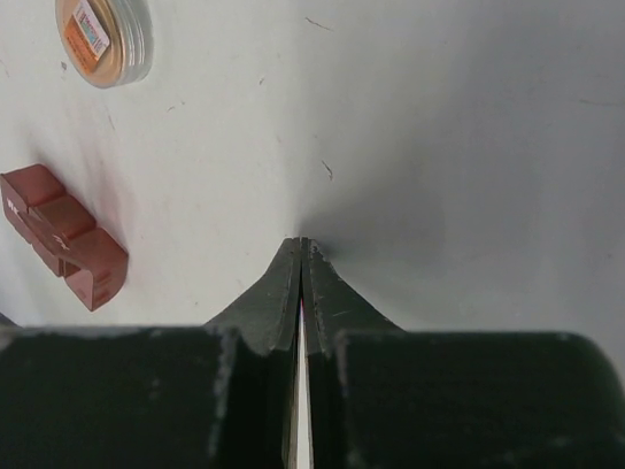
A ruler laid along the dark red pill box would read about 0.09 metres.
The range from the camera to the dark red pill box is 0.23 metres.
